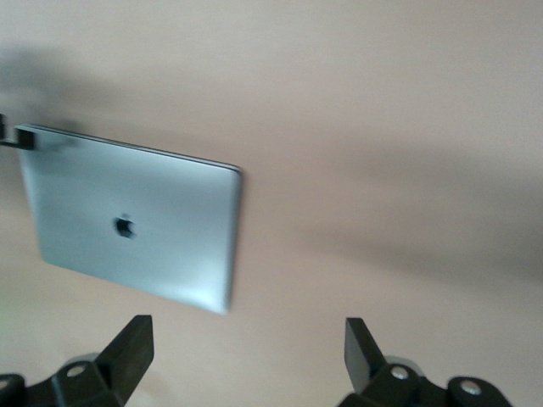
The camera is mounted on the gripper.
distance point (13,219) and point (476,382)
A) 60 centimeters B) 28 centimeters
A) 60 centimeters
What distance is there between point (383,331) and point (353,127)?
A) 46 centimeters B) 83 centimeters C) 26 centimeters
C) 26 centimeters
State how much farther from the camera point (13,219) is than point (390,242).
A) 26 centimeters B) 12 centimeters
B) 12 centimeters
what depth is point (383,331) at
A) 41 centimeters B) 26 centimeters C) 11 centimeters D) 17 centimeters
A) 41 centimeters
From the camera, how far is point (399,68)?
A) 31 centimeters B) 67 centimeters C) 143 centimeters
A) 31 centimeters
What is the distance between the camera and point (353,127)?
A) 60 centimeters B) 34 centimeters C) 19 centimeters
B) 34 centimeters
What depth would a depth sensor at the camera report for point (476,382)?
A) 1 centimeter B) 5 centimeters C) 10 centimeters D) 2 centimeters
C) 10 centimeters
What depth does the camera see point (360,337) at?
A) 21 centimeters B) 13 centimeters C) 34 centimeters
B) 13 centimeters
